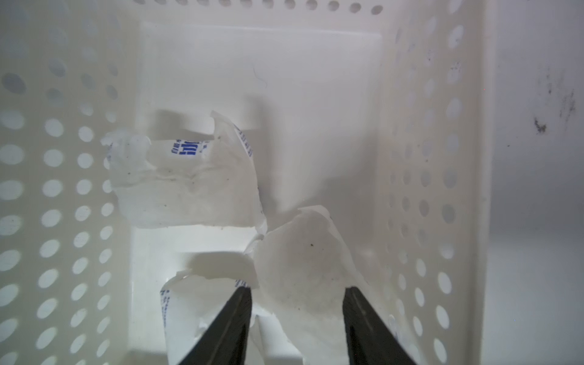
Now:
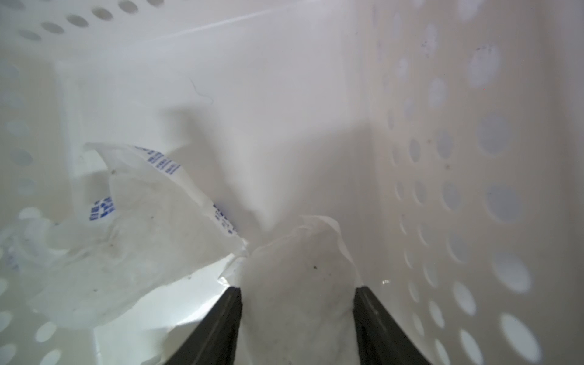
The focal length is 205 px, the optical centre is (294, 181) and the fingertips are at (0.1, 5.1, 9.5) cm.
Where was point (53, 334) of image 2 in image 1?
[111, 214]
